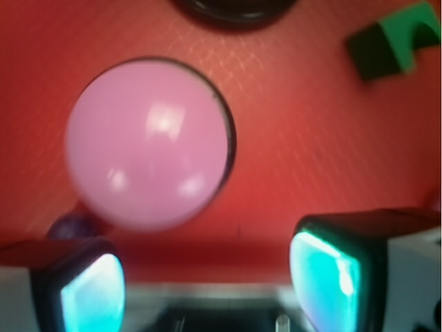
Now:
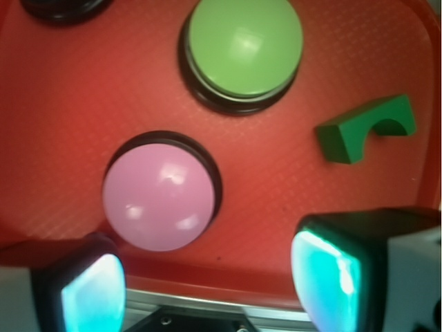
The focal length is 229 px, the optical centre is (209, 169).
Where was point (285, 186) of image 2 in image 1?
[316, 122]
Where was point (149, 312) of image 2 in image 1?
[157, 310]
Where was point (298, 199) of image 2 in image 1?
[334, 138]
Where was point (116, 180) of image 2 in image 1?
[80, 125]
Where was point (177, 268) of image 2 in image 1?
[187, 247]
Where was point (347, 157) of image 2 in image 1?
[398, 64]
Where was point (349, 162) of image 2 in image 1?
[403, 70]
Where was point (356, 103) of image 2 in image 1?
[388, 10]
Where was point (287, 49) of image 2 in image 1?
out of view
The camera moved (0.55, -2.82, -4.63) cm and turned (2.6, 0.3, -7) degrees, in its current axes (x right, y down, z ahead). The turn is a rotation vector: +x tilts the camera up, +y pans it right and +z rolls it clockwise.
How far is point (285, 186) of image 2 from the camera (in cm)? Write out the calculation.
Match in image 1: (316, 122)
Lens distortion: small
With the camera's turn undone = (316, 122) rotated by (-2.6, -0.3, 7) degrees = (318, 146)
Disparity in y = 146 - 186 = -40 px
Pixels from centre = 146 - 169 = -23 px
Depth = (focal length * move down - pixels from centre * move ahead) / disparity = (229 * (-2.82) - (-23) * (-4.63)) / (-40) = (-645.78 - 106.49) / (-40) = -752.27 / (-40) = 18.8 cm
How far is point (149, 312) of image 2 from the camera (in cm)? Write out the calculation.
Match in image 1: (157, 310)
Lens distortion: too large to triangulate
Estimated depth: about 17.8 cm
